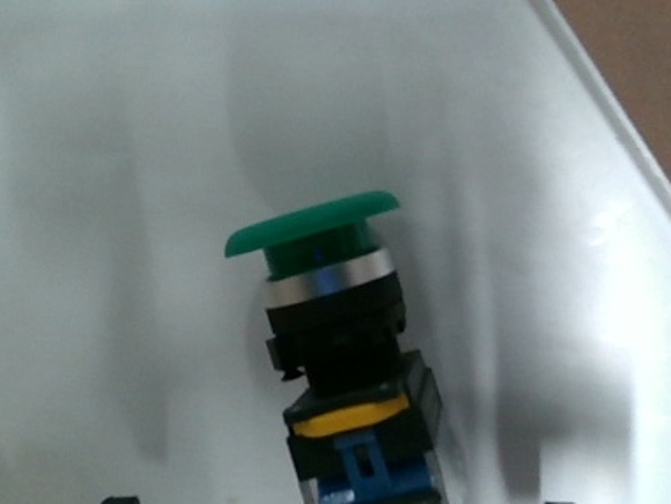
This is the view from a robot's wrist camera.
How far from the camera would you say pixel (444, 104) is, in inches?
6.4 in from the camera.

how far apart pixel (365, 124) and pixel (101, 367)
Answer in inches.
approx 3.8 in

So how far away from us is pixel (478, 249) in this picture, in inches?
Depth: 6.5 in.

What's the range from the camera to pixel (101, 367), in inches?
7.5 in or so.

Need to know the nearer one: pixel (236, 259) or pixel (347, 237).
Pixel (347, 237) is closer.

